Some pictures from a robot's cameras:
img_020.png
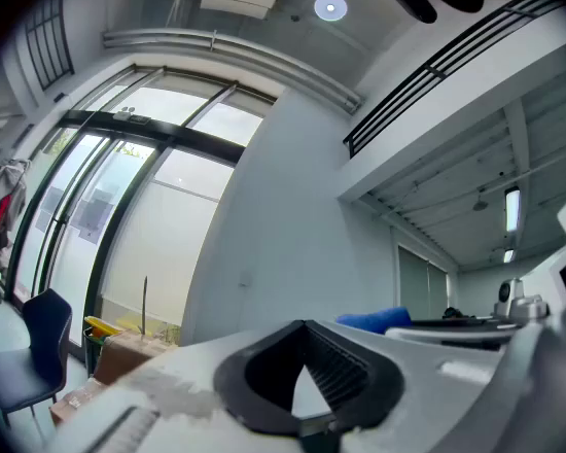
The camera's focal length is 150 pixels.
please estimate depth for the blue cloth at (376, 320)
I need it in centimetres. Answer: 12 cm
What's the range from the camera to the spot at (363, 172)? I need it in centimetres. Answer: 139 cm
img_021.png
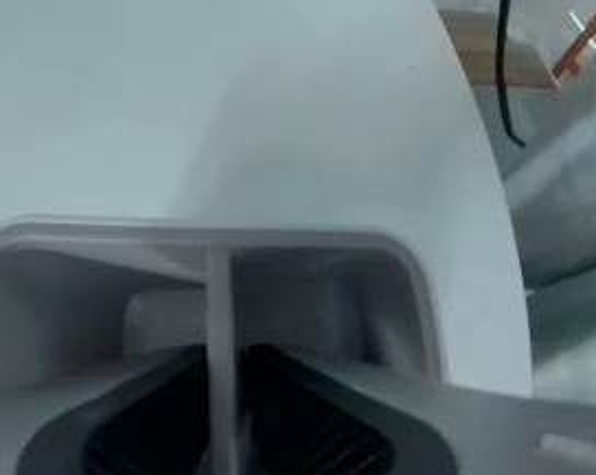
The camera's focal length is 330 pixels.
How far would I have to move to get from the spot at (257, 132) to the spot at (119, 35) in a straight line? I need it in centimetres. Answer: 14 cm
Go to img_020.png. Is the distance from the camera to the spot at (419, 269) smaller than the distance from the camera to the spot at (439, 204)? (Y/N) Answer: N
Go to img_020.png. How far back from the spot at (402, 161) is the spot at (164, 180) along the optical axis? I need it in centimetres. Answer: 33 cm
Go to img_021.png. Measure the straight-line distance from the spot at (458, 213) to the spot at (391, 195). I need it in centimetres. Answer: 4 cm
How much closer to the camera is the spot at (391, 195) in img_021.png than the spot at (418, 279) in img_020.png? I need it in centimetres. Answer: 194 cm
